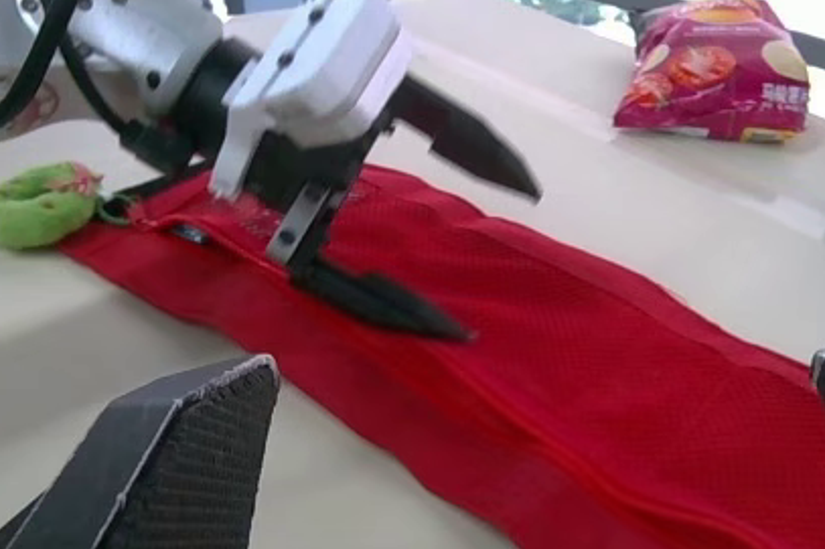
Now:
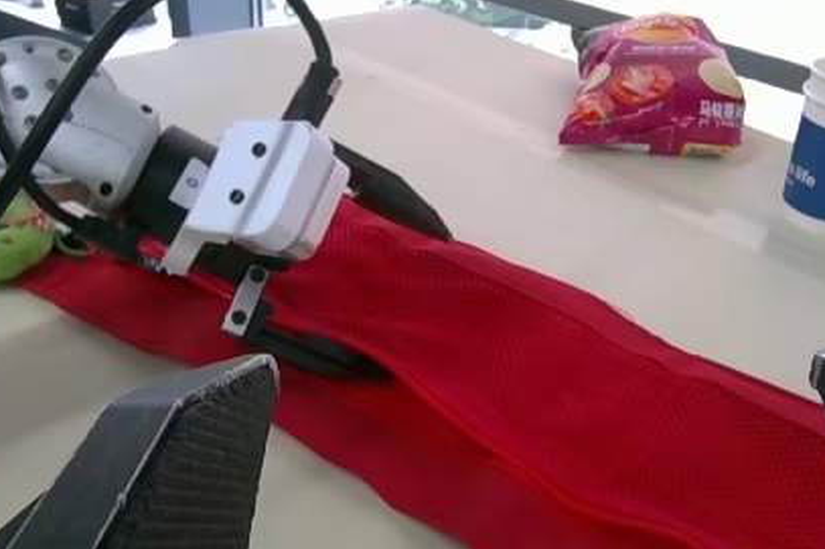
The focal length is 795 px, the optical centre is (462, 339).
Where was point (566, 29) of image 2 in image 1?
[623, 15]
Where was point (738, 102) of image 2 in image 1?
[803, 86]
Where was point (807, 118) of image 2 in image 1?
out of view
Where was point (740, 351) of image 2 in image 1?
[802, 342]
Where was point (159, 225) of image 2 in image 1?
moved
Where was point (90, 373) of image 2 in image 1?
[126, 345]
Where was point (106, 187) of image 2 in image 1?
moved
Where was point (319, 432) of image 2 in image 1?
[355, 409]
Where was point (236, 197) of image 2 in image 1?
moved
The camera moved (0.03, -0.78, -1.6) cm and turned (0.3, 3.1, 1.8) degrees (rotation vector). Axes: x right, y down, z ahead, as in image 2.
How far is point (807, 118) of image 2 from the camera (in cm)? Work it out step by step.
Same point in image 1: out of view, so can't triangulate
Depth by eye ≈ 51.6 cm
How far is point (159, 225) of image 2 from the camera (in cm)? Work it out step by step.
Same point in image 1: it moved, so can't triangulate
Depth by eye ≈ 32.9 cm
